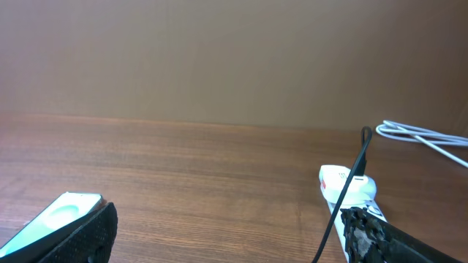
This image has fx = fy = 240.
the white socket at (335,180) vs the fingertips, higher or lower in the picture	Higher.
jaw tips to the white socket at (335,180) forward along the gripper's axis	0.208 m.
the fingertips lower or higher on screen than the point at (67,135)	Lower.
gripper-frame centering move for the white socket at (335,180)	Right 0.147 m and down 0.134 m.
